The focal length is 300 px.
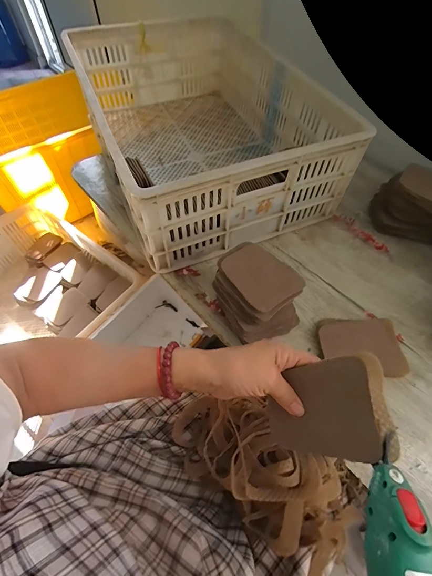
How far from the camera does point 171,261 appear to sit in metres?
0.54

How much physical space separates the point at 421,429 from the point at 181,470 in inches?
13.10

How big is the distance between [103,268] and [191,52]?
727mm

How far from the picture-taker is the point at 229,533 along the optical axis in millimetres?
369

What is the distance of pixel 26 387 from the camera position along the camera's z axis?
0.911 feet

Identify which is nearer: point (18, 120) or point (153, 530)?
point (153, 530)

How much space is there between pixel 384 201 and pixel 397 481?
528 mm

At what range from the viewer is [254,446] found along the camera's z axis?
1.129 feet

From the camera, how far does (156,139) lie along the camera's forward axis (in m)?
0.79

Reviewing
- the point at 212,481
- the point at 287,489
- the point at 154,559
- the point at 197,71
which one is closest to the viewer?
the point at 154,559

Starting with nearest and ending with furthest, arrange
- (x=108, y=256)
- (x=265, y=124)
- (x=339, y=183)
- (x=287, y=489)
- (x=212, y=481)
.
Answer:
1. (x=287, y=489)
2. (x=212, y=481)
3. (x=339, y=183)
4. (x=265, y=124)
5. (x=108, y=256)

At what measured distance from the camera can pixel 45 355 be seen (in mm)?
266

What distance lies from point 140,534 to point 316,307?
0.39 meters

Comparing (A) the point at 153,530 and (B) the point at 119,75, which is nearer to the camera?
(A) the point at 153,530

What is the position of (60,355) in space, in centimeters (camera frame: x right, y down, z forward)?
(-14.1, 6.1, 27.0)

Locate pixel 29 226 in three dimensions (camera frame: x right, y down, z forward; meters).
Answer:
(-0.793, -0.263, 1.266)

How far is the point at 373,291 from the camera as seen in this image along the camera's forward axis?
0.53 meters

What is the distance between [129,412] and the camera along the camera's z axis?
0.43 meters

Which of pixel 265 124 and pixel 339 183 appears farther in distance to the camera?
pixel 265 124

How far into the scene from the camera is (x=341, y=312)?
510 mm

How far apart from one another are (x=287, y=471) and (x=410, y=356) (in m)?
0.28

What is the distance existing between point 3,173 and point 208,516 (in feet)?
4.02

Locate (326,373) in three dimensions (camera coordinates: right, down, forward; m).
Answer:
(0.107, 0.084, 0.290)
